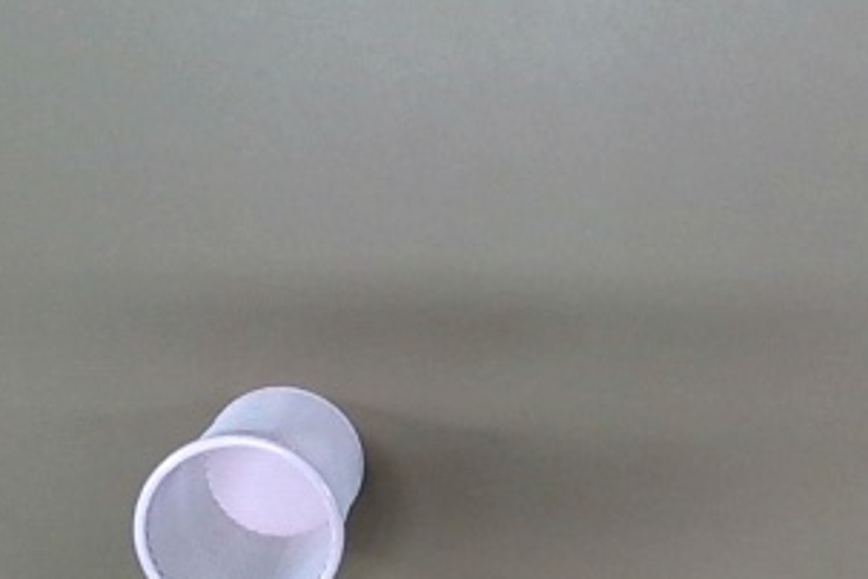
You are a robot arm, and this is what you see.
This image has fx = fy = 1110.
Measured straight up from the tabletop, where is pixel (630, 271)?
Approx. 0.0 cm
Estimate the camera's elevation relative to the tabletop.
Approx. 56.0 cm
